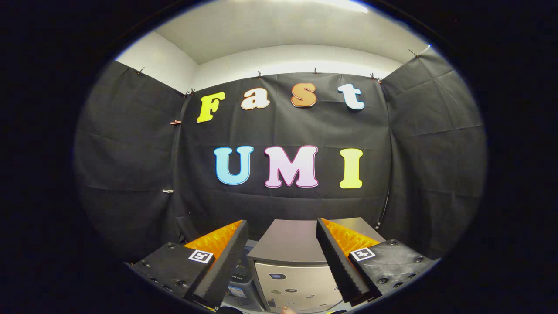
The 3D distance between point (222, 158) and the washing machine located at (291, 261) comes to 93.1cm.
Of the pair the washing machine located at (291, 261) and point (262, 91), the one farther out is point (262, 91).
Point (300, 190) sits 92.6cm from the camera.
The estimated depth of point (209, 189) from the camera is 100.7cm.
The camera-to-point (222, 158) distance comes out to 101.7cm.
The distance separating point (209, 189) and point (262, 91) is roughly 101.5cm.
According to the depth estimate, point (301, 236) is 43.6cm from the camera.
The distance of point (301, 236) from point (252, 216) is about 59.6cm.
